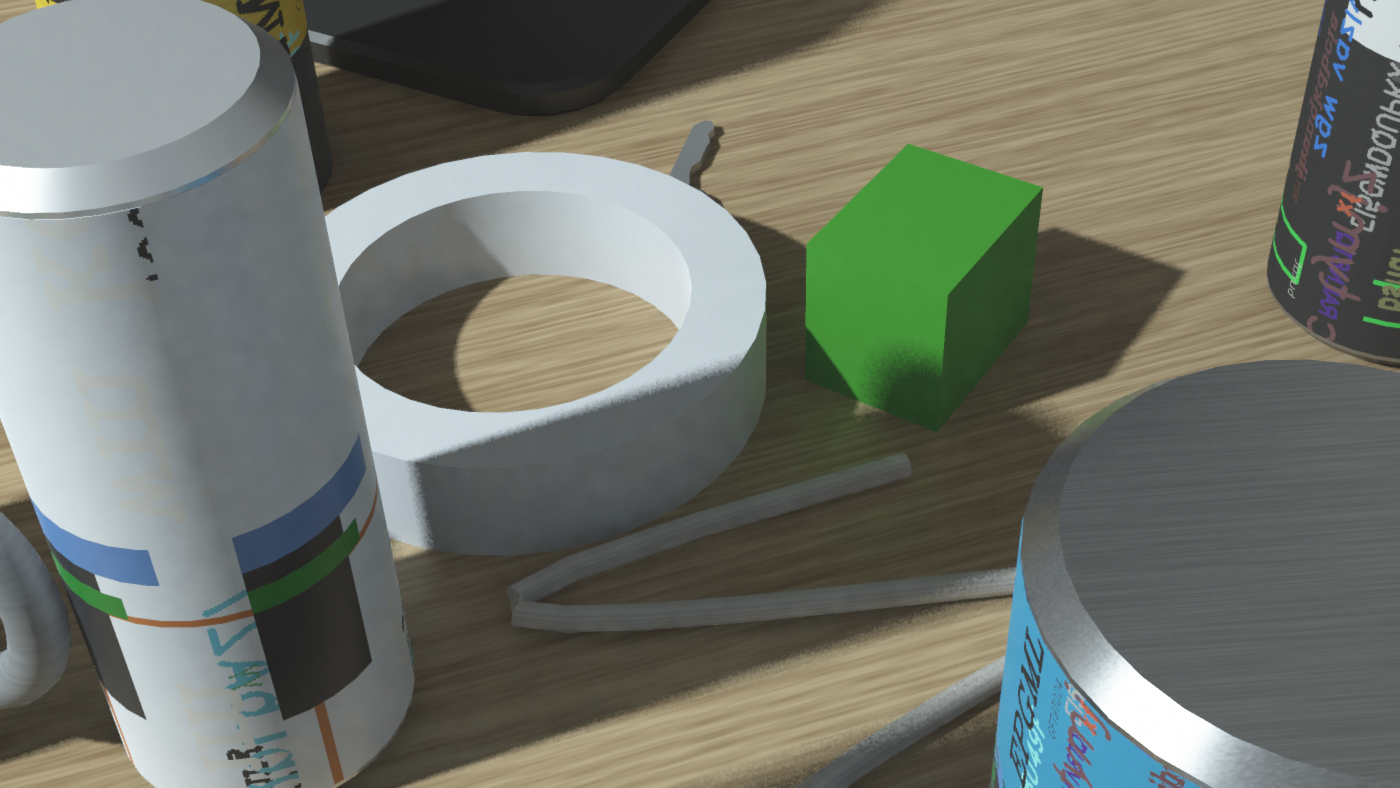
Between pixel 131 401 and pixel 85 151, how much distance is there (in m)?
0.037

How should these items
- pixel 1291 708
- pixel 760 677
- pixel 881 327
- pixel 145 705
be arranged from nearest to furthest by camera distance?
pixel 1291 708, pixel 145 705, pixel 760 677, pixel 881 327

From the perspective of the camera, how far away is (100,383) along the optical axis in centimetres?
24.9

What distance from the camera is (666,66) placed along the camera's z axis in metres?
0.502

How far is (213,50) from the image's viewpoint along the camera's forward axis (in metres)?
0.252

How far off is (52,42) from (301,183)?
1.57 inches

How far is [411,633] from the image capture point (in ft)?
1.144

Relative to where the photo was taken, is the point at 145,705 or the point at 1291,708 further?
the point at 145,705

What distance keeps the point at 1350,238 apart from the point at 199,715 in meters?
0.248

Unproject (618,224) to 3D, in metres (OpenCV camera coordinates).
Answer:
(-0.019, -0.038, 0.415)

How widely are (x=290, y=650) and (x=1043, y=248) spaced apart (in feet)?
0.716

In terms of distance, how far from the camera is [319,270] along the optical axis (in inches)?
10.44

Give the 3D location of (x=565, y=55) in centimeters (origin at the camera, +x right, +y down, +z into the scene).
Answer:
(-3.6, -9.0, 48.8)

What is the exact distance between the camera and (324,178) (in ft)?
1.513

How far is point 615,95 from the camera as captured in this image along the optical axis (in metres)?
0.491

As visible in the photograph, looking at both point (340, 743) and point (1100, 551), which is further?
point (340, 743)

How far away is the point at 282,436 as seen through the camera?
26.8cm

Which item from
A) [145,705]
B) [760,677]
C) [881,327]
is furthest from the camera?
[881,327]

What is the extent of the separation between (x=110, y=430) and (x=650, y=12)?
0.922 feet

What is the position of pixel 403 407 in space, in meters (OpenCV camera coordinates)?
(-0.059, 0.003, 0.361)

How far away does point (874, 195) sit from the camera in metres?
0.389

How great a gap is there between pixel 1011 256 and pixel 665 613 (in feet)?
0.361

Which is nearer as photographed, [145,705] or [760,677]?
[145,705]
